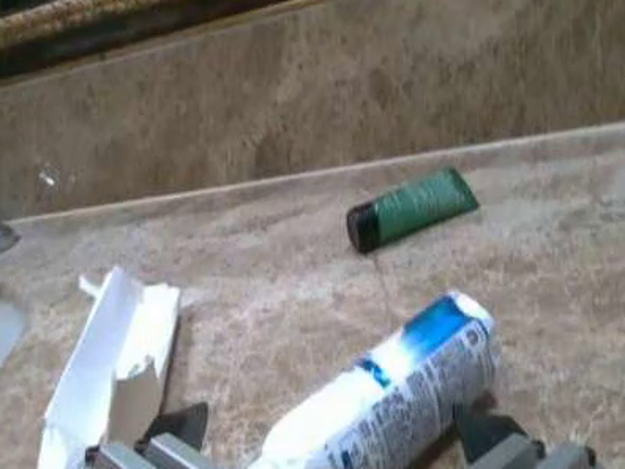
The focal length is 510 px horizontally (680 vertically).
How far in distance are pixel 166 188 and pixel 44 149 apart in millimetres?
155

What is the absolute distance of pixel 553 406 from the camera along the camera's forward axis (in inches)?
9.19

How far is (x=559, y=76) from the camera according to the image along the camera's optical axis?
459mm

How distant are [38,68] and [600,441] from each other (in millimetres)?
593

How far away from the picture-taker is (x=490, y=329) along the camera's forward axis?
23.3 centimetres

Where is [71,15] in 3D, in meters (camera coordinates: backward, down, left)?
(-0.528, -0.170, 0.249)

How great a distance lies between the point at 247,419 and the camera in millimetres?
270

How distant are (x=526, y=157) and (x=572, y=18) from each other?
0.314 feet

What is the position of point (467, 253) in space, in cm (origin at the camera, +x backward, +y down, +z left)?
(-34.9, 1.0, -10.5)

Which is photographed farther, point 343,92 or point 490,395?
point 343,92

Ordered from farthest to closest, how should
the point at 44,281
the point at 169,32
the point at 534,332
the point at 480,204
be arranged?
the point at 169,32 → the point at 44,281 → the point at 480,204 → the point at 534,332

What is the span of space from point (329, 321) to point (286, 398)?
0.197ft

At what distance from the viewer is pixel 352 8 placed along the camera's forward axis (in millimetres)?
481

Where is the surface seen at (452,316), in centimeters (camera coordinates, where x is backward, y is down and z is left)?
(-23.2, 2.8, -6.3)

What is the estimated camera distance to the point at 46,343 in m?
0.374

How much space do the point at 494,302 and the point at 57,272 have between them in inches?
15.41

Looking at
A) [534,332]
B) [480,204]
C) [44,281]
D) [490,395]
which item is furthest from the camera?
[44,281]

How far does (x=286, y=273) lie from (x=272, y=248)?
41 mm

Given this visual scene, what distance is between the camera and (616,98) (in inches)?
17.86

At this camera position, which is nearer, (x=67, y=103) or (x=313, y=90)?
(x=313, y=90)

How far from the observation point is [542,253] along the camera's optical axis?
0.330 metres

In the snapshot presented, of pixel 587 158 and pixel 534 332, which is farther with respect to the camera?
pixel 587 158

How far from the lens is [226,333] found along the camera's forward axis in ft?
1.105
